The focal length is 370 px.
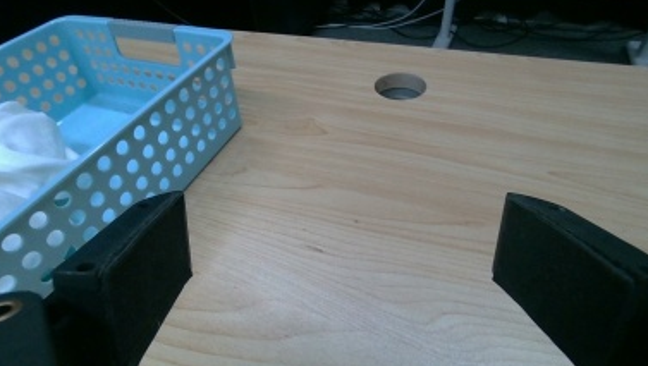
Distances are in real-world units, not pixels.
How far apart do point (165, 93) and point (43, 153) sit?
0.115 m

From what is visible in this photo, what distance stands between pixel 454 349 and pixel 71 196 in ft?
0.716

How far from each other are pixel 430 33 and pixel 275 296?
5.898 feet

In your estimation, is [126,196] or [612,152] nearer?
[126,196]

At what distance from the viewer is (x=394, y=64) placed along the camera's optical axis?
15.74 inches

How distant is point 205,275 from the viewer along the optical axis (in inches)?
9.24

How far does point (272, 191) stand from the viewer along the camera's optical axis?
0.282m

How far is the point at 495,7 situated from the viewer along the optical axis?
1.798 m

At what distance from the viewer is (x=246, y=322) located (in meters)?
0.212

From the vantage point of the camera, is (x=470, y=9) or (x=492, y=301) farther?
(x=470, y=9)

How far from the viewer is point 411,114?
0.337 meters

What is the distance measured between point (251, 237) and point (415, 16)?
188.2 cm

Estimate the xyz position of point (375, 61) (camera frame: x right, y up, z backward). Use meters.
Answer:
(0.055, 0.132, -0.407)

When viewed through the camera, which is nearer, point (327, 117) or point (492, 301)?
point (492, 301)

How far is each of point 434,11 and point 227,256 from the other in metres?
1.891

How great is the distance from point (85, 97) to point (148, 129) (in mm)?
218

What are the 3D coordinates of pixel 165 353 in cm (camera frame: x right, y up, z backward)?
(-8.7, -9.4, -20.1)

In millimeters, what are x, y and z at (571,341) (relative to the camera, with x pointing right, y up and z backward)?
(48, -31, -74)

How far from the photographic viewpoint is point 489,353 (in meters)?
0.193

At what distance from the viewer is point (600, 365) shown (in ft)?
0.223

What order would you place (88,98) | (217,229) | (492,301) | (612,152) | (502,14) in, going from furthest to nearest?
(502,14)
(88,98)
(612,152)
(217,229)
(492,301)

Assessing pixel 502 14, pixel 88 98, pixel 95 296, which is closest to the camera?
pixel 95 296

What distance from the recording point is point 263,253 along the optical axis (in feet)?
0.800
